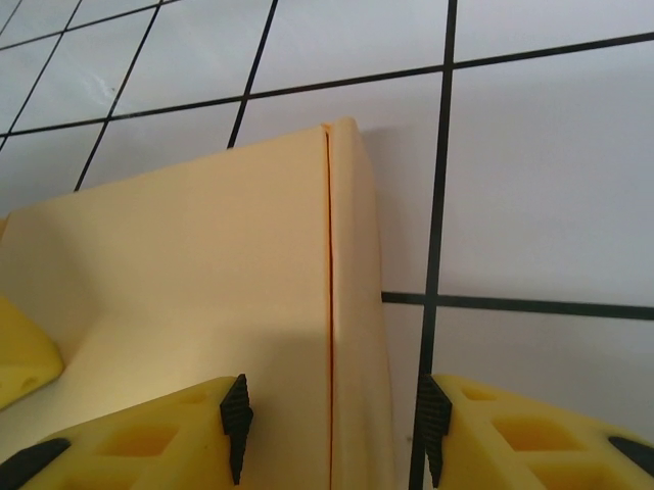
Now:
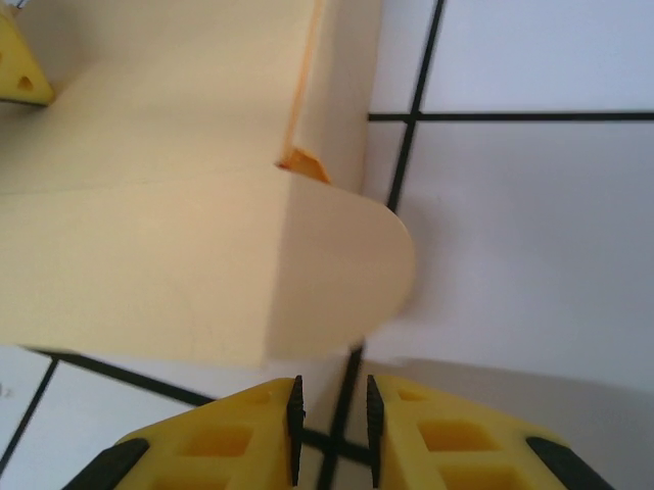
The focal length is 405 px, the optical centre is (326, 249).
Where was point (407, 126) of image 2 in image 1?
[424, 307]
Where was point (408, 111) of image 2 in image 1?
[423, 292]
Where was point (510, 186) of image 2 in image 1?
[535, 390]
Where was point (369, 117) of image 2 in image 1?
[383, 297]
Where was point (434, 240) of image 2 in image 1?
hidden
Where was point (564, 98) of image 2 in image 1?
[578, 286]
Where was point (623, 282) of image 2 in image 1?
out of view
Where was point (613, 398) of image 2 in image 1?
out of view
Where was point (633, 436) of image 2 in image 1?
out of view
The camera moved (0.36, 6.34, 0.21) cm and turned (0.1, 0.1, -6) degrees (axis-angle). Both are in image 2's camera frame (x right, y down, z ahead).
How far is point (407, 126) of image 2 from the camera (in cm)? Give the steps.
Same point in image 1: (424, 307)
Lens distortion: small
Corrected for the turn = (424, 307) rotated by (-0.1, -0.1, 6) degrees = (417, 318)
Shift in y = 318 − 126 = 192 px
Pixels from centre = 318 − 249 = 69 px
Depth = (focal length × move down − pixels from centre × move ahead) ÷ shift = (405 × 6.34 − 69 × 0.21) ÷ 192 = (2567.7 − 14.49) ÷ 192 = 2553.21 ÷ 192 = 13.3 cm
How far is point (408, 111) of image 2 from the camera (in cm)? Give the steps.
Same point in image 1: (423, 292)
Lens distortion: small
Corrected for the turn = (423, 292) rotated by (-0.1, -0.1, 6) degrees = (417, 303)
Shift in y = 303 − 111 = 192 px
Pixels from centre = 303 − 249 = 54 px
Depth = (focal length × move down − pixels from centre × move ahead) ÷ shift = (405 × 6.34 − 54 × 0.21) ÷ 192 = (2567.7 − 11.34) ÷ 192 = 2556.36 ÷ 192 = 13.3 cm
